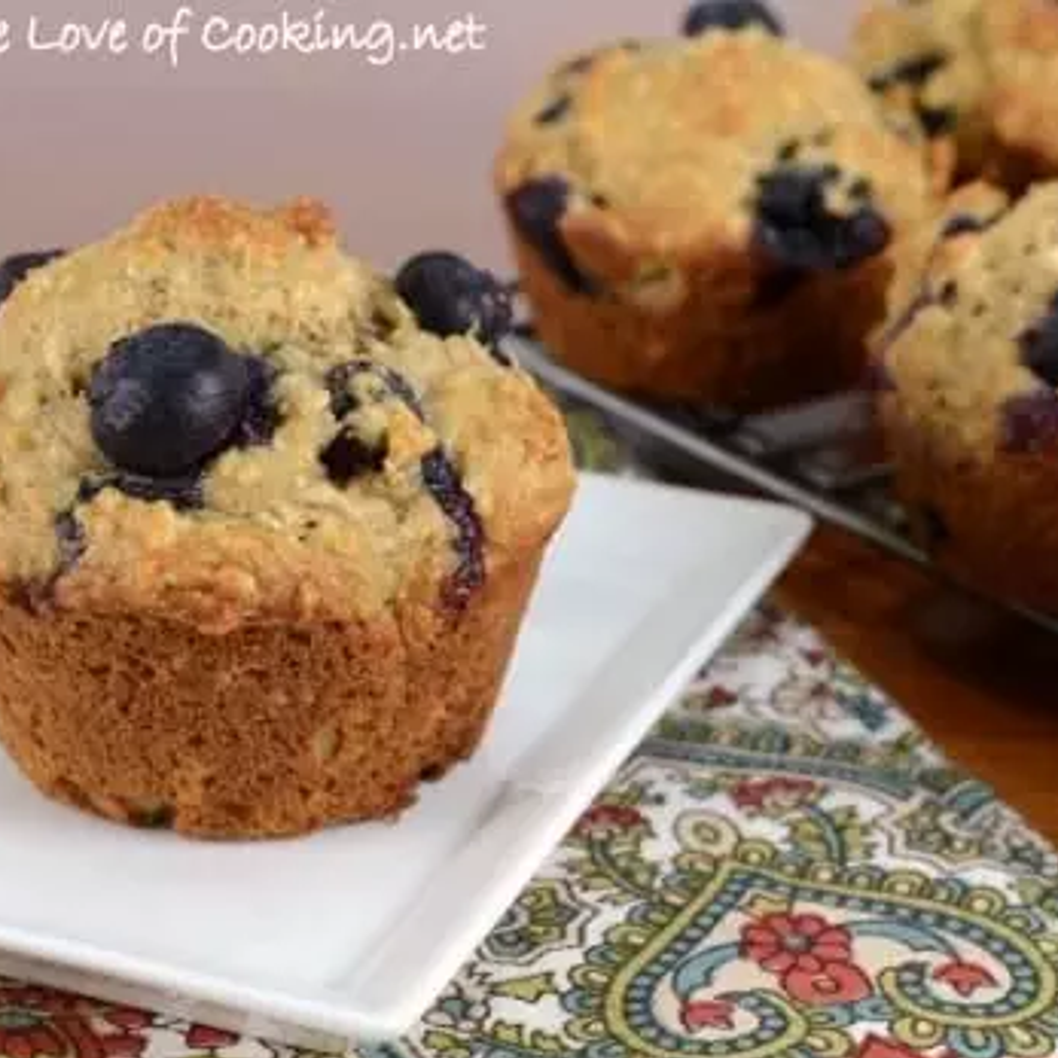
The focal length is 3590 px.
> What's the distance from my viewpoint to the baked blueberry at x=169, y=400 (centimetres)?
Depth: 37.7 cm.
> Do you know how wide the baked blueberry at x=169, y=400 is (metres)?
It measures about 0.018 m.
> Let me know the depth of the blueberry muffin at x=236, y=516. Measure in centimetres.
Somewhere near 38.3 cm.
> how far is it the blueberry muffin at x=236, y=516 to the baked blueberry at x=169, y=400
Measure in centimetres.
Close to 1.5 cm.
